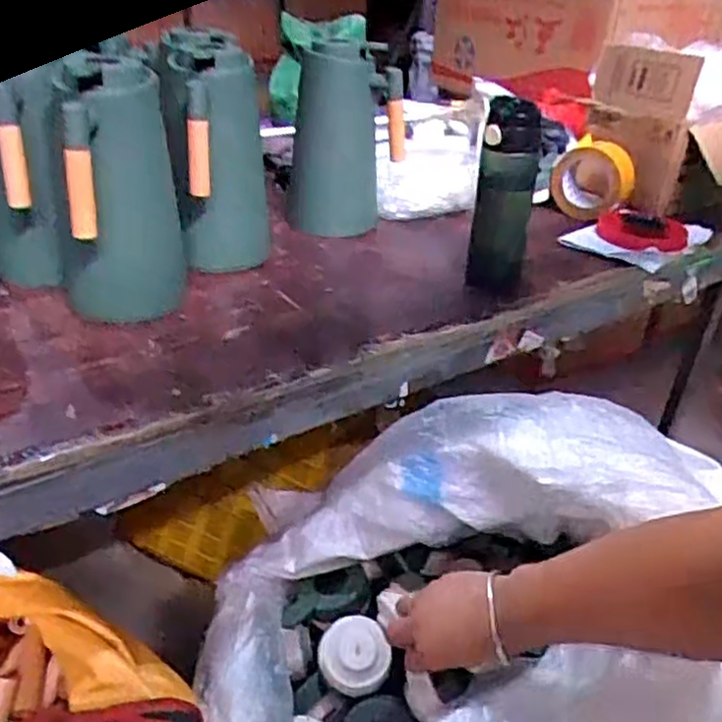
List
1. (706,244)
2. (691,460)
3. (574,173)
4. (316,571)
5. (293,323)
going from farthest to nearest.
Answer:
(574,173)
(706,244)
(293,323)
(316,571)
(691,460)

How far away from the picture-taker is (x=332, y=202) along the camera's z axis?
1371 mm

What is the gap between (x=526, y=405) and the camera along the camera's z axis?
61.3 cm

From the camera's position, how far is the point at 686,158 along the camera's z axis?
1144mm

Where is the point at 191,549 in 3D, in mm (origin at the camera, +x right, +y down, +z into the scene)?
(-284, 316, 1206)

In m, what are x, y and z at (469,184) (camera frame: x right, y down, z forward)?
(0.163, -0.264, 1.075)

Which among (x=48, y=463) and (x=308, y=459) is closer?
(x=48, y=463)

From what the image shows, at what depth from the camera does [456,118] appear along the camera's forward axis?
1.36 metres

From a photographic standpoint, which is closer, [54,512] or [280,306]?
[54,512]

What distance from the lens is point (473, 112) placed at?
1.37 metres

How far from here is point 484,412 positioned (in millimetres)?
618

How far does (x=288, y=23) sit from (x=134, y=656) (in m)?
1.41

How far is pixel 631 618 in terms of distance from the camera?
0.42 meters

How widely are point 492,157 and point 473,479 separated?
42.1 cm

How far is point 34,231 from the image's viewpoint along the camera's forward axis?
821 mm

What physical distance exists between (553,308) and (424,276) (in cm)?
19.0

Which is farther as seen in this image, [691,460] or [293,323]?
[293,323]

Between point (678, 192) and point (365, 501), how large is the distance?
85.8 centimetres

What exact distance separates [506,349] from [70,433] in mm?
500

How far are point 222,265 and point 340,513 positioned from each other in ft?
1.17

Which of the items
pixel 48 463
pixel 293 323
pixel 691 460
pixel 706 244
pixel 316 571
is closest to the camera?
pixel 48 463

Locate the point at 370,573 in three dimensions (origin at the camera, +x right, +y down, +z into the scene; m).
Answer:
(0.010, 0.233, 0.788)

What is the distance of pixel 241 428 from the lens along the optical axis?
0.68m
